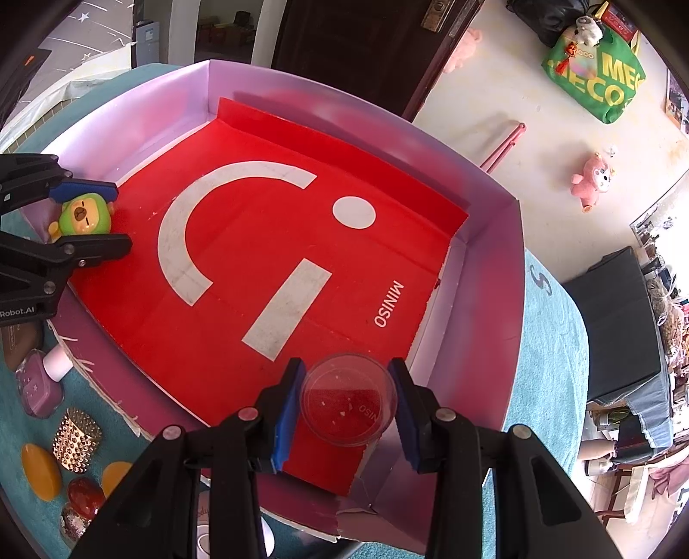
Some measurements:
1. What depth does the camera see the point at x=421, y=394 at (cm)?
About 9.0 cm from the camera.
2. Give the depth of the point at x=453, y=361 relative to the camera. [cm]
It's 13.6 cm away.
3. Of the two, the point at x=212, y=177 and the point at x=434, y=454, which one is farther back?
Looks like the point at x=212, y=177.
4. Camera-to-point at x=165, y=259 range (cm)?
13.2 cm.
